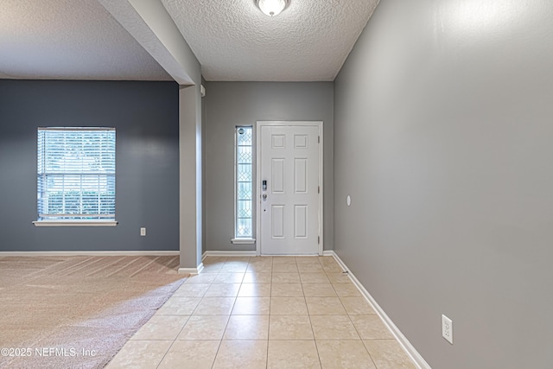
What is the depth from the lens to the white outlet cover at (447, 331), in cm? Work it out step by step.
Edge pixels: (441, 314), (452, 344)
Real size parallel to the image plane ≈ 16.0 cm
Apparent size = √((452 − 441)² + (344 − 314)²) = 32 px
Focal length ≈ 270 px
Distance = focal length × real size ÷ apparent size = 270 × 16.0 ÷ 32 = 135.0 cm
